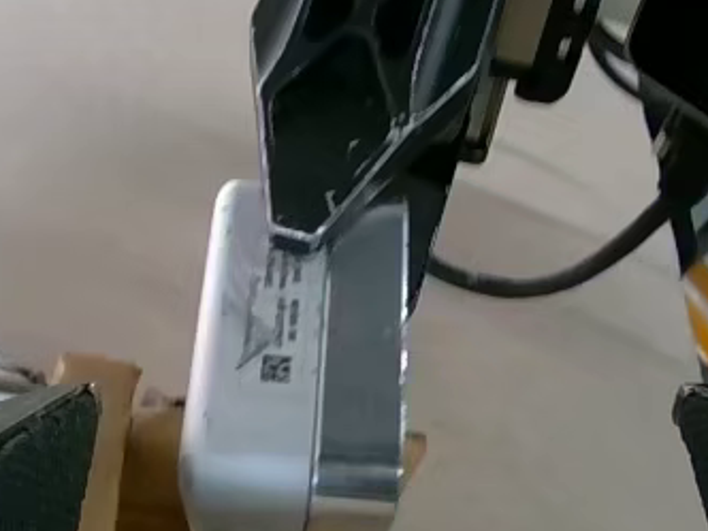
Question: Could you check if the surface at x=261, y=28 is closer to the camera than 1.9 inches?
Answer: no

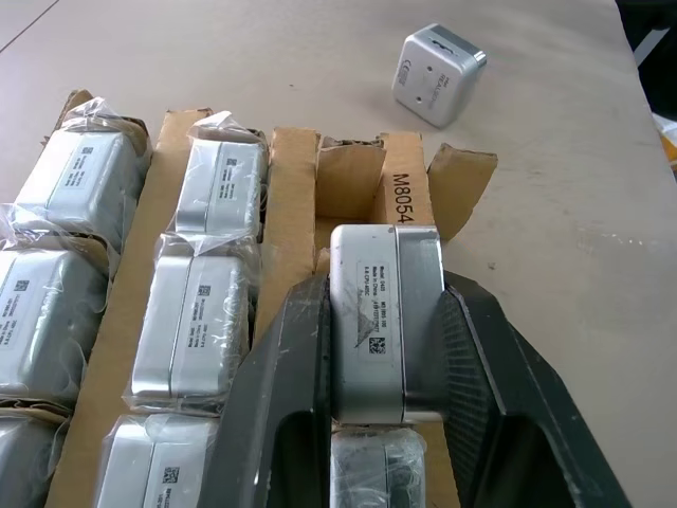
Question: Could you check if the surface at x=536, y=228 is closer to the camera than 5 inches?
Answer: no

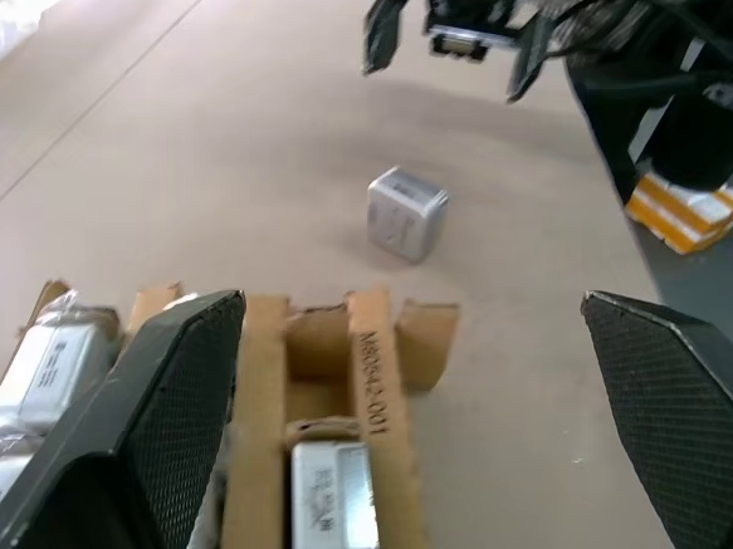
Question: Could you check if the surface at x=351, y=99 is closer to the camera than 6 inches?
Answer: no

